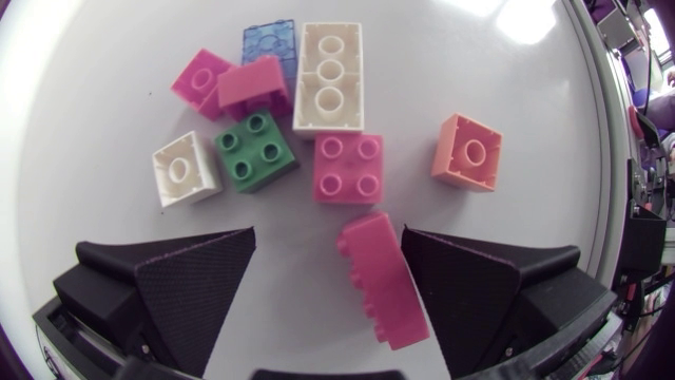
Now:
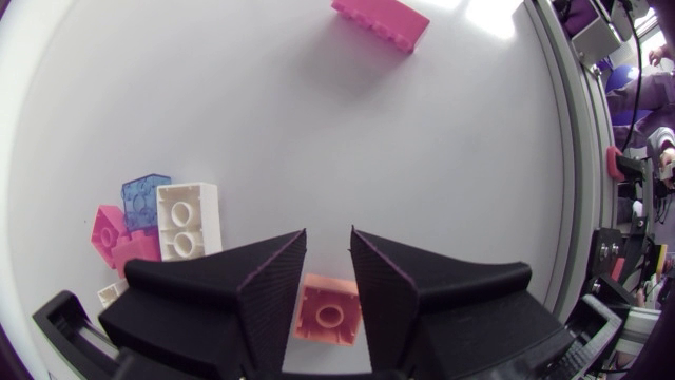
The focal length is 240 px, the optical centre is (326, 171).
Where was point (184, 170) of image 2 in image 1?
hidden
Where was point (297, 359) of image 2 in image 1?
hidden
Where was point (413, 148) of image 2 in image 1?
[502, 55]
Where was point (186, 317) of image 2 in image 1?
on the gripper
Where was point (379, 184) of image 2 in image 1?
[484, 70]
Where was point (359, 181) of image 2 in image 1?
[471, 64]
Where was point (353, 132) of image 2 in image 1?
[462, 33]
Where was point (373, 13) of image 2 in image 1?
out of view
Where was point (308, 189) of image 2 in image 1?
[436, 60]
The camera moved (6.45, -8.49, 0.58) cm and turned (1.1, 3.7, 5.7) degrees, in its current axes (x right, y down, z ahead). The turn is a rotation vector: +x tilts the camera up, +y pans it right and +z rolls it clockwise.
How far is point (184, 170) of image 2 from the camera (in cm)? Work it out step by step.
In image 1: hidden, so can't triangulate
Depth by eye: about 13.1 cm
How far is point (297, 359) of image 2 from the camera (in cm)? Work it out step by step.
In image 1: hidden, so can't triangulate
Depth by eye: about 11.5 cm
